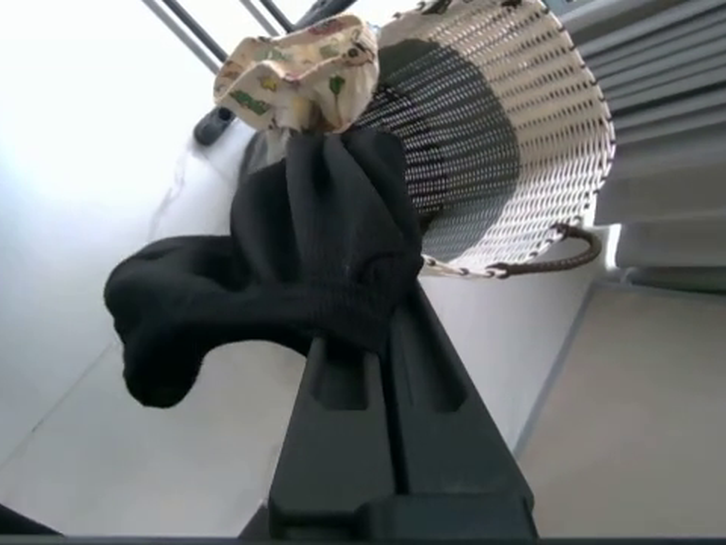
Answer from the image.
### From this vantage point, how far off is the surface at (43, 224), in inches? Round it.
Approx. 27 inches

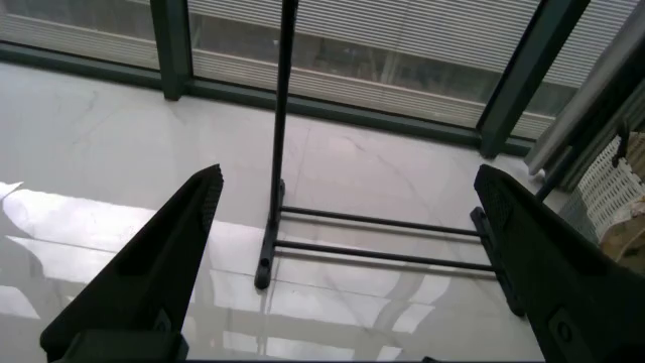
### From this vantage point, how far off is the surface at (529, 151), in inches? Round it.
Approx. 58 inches

